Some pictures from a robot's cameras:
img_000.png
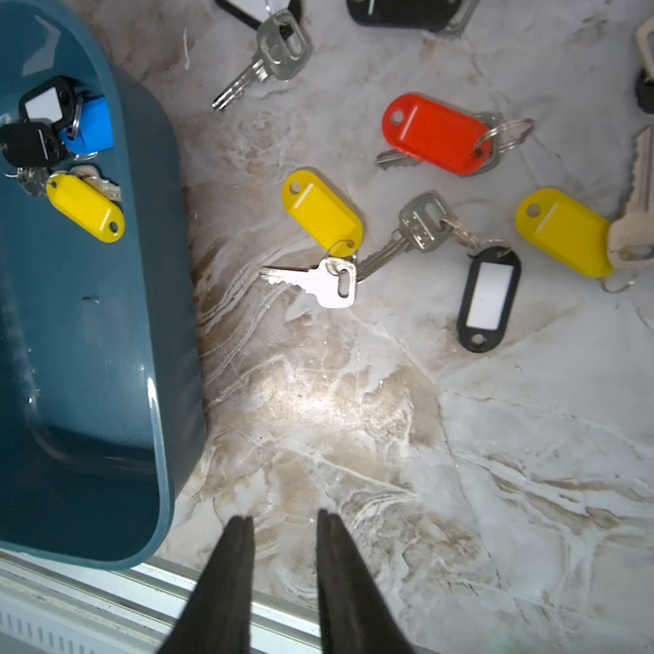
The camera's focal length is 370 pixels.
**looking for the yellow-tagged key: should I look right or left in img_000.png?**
Right

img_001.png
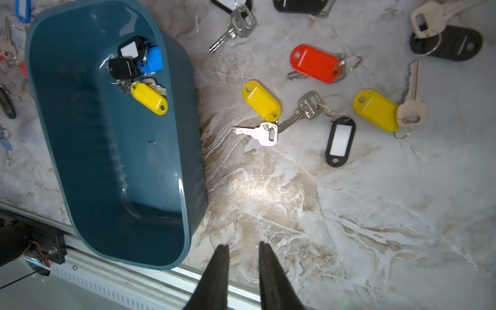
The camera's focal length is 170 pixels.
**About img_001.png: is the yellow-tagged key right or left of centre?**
Right

